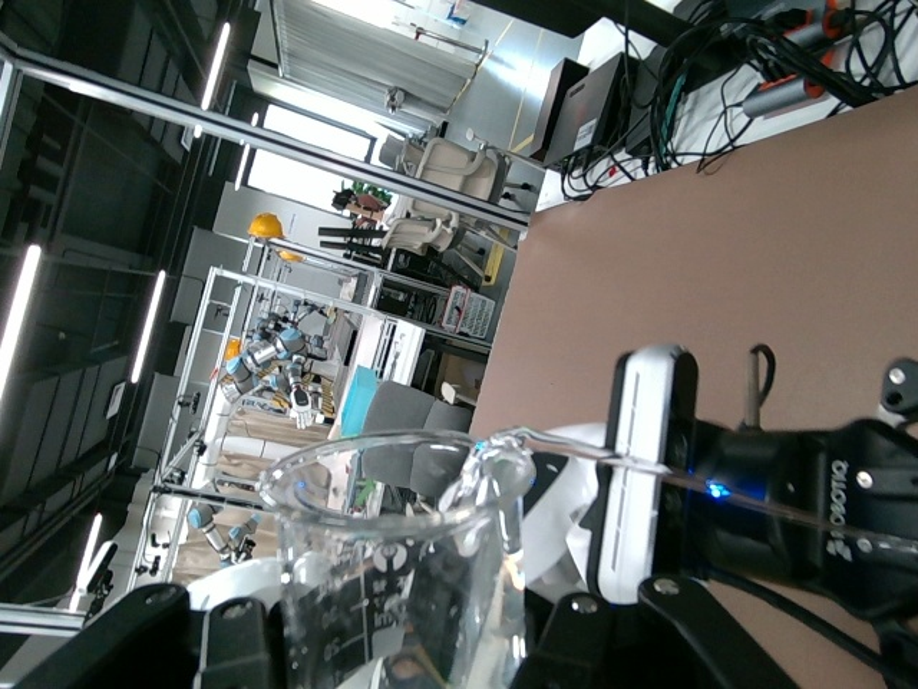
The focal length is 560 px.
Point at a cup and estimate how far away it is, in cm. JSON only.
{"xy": [403, 582], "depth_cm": 10.1}
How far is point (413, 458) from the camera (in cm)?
14.7
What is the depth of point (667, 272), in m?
0.798
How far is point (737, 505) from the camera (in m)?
0.222
